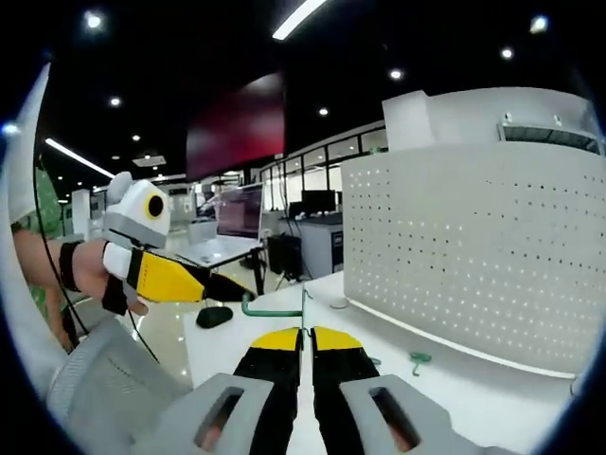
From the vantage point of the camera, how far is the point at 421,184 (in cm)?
31.2

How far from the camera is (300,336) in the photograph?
0.094 m

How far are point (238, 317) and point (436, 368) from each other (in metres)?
0.464

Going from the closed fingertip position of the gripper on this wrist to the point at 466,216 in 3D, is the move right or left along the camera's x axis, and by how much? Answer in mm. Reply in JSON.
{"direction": "right", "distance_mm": 249}

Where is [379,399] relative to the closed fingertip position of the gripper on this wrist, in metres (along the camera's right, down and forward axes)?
(0.014, 0.001, -0.080)

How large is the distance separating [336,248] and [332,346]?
7.628ft

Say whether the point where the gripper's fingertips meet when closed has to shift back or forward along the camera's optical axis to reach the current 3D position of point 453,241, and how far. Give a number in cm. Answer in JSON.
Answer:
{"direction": "forward", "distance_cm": 14.8}

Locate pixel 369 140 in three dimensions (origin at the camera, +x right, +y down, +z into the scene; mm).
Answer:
(1268, -1873, 3555)

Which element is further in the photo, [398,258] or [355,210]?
[355,210]

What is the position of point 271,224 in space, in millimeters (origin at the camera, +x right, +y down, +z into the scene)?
(-798, -233, 4512)

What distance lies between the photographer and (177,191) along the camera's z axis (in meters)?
5.299

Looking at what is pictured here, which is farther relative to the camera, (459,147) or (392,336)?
(392,336)

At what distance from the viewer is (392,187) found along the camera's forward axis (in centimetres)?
36.8

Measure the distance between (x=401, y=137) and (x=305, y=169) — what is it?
3222 millimetres

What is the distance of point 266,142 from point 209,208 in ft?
15.444

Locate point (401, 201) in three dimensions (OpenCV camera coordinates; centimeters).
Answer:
(18.6, -6.4, 35.5)

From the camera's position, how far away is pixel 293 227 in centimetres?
282.2

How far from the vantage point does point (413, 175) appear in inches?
12.73

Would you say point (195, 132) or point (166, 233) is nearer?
point (166, 233)

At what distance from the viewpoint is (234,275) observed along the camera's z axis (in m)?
2.885

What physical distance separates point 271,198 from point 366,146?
3229mm

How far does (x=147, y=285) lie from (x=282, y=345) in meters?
0.105

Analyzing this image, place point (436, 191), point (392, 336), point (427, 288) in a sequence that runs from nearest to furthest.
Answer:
point (436, 191), point (427, 288), point (392, 336)

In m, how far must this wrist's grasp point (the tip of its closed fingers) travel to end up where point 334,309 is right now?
0.393

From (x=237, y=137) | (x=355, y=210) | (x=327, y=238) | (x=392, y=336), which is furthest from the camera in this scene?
(x=327, y=238)

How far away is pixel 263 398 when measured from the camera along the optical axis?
1.81 inches

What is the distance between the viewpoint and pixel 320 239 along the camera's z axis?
2.438 metres
